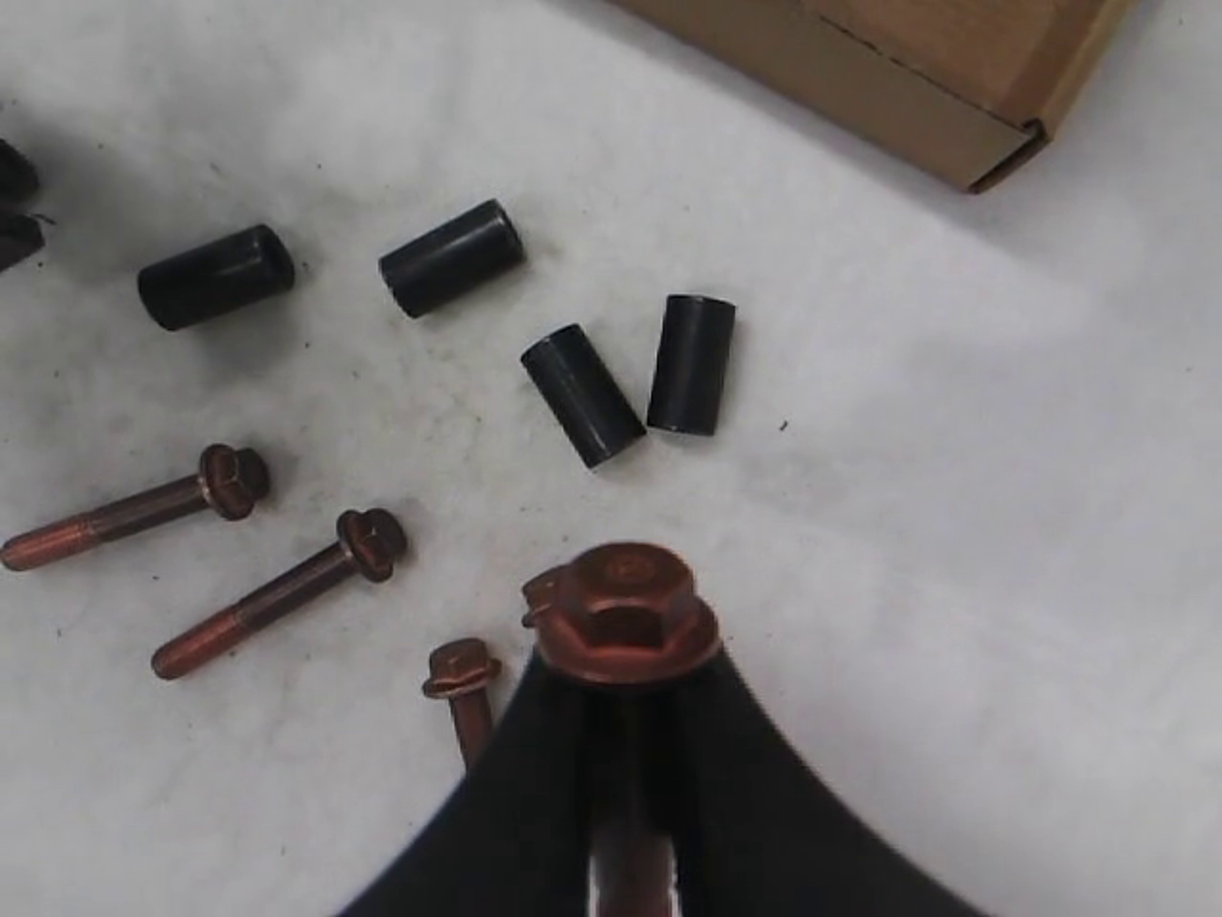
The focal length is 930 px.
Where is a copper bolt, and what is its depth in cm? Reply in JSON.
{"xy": [371, 543], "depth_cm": 23.5}
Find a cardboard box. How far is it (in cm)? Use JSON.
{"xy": [829, 52], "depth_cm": 20.3}
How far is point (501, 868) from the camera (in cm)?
7.0
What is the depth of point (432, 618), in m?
0.25
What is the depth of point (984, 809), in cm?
23.7
